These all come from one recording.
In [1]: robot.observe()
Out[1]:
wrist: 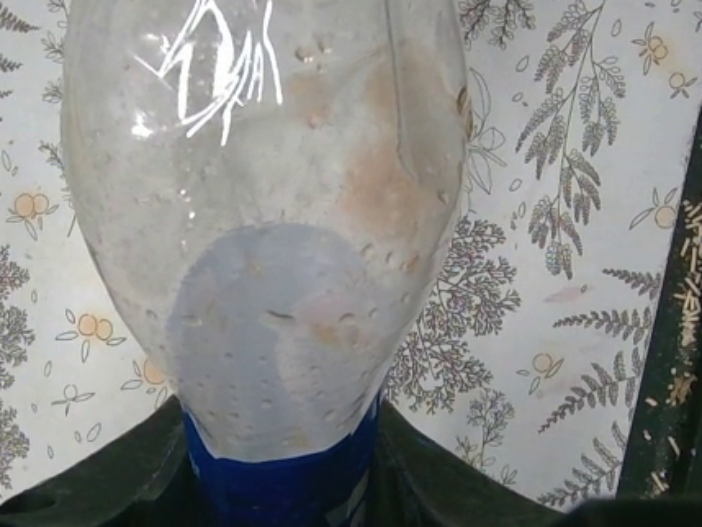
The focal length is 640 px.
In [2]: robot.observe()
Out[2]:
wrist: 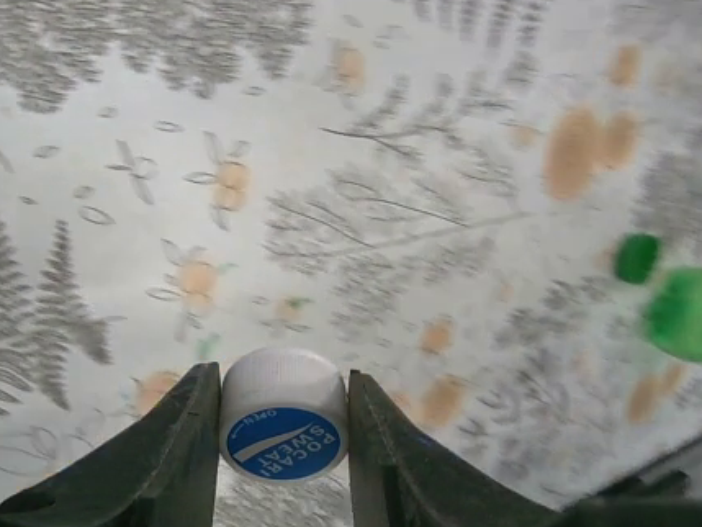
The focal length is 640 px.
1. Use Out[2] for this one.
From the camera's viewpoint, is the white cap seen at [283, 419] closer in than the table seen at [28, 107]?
Yes.
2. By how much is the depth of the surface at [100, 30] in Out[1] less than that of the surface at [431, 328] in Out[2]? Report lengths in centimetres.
22.8 centimetres.
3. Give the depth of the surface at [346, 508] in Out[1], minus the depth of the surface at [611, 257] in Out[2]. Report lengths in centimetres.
-29.9 centimetres.
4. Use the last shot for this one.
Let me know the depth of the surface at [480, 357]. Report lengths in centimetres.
33.3 centimetres.
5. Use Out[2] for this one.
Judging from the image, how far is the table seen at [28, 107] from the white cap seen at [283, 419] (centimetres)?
11.3 centimetres.
